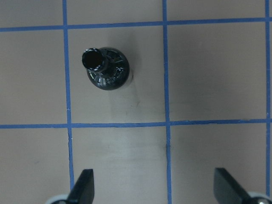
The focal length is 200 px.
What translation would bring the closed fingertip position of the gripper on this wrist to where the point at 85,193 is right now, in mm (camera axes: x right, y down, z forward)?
(-45, -1, -37)

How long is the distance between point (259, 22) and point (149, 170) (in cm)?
43.9

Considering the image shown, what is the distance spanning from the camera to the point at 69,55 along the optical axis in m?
0.47

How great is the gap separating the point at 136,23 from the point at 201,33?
0.507ft

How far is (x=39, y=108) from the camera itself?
18.99 inches

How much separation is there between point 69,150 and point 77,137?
0.04m

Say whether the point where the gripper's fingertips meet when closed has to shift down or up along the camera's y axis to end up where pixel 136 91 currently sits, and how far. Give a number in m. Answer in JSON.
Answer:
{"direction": "up", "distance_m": 0.083}

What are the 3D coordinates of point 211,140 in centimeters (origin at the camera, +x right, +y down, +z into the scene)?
(17.7, 9.4, 47.5)

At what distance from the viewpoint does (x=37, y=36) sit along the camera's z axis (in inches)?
18.68

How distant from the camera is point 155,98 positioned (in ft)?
1.55

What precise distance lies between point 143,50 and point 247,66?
9.76 inches

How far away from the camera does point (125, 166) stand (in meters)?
0.48

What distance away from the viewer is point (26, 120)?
1.589 feet

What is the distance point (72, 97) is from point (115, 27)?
0.652ft

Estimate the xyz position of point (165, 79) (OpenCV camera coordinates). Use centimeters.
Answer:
(6.7, -5.4, 47.1)

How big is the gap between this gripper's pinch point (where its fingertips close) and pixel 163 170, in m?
0.34

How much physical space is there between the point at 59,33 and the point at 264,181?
61.4 cm

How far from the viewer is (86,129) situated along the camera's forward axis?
1.580ft

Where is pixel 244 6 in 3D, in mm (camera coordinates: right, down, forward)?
(251, -224, 458)

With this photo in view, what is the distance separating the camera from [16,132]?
48.6 centimetres

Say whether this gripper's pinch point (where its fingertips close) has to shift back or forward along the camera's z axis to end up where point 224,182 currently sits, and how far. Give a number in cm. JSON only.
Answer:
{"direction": "back", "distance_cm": 3.3}

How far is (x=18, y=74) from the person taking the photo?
0.48 meters
